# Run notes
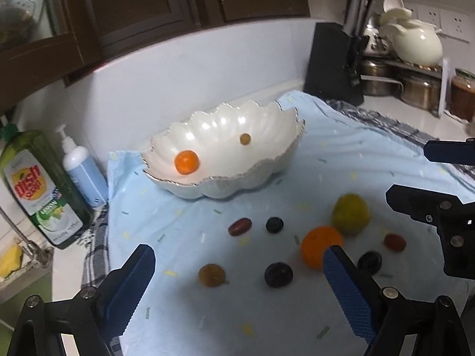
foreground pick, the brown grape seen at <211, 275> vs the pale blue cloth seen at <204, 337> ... The pale blue cloth
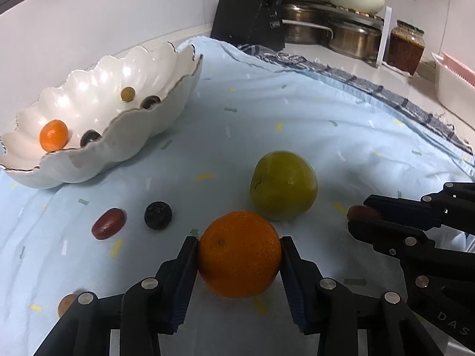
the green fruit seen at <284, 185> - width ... 0.046 m
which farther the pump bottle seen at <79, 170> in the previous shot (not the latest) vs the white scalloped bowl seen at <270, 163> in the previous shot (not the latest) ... The pump bottle
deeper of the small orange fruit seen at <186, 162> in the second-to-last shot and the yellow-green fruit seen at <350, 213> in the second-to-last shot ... The small orange fruit
